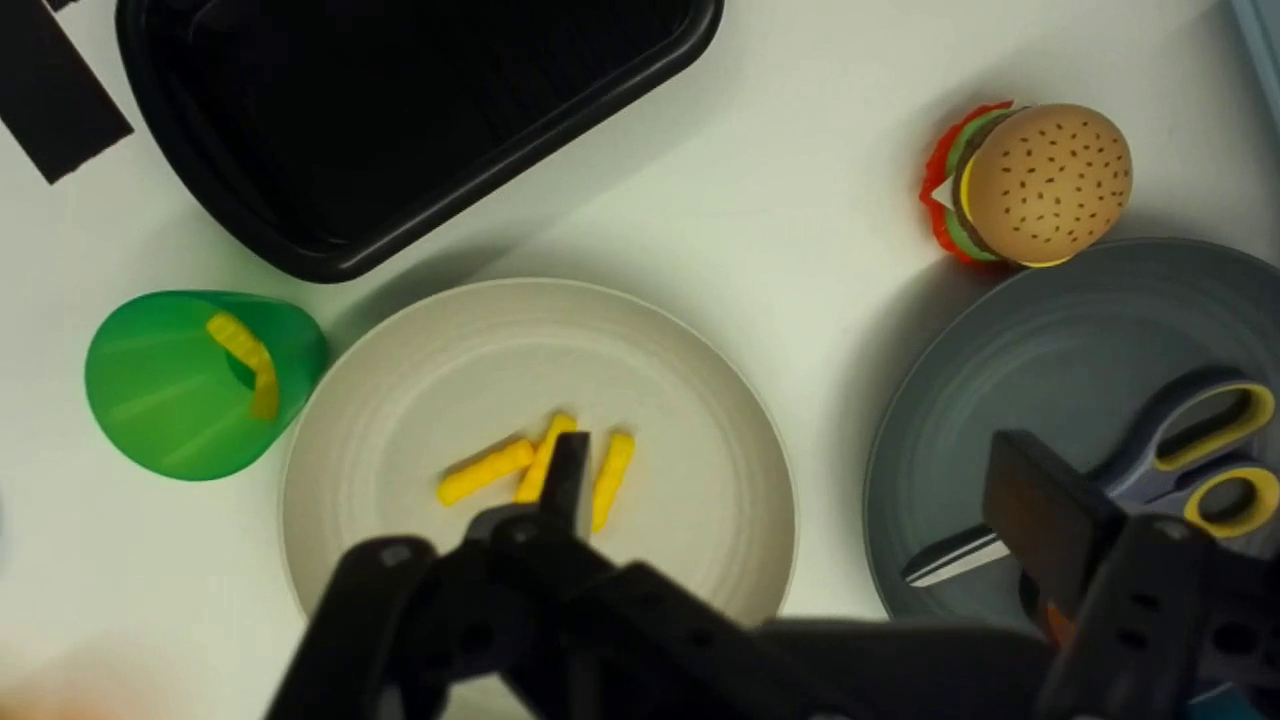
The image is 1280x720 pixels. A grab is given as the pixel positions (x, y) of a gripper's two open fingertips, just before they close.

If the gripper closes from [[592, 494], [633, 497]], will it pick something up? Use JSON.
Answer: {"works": true}

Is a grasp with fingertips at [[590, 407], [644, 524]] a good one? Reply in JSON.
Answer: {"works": false, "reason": "slips"}

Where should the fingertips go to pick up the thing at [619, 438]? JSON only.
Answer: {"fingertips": [[584, 461], [652, 472]]}

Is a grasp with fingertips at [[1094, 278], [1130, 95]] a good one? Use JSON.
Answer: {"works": false, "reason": "slips"}

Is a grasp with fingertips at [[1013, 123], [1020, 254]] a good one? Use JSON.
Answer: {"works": false, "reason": "too_narrow"}

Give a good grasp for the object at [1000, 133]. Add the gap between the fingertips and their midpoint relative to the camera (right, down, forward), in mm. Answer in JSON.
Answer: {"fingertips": [[1014, 289], [1019, 84]], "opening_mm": 89, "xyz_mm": [166, -77, 327]}

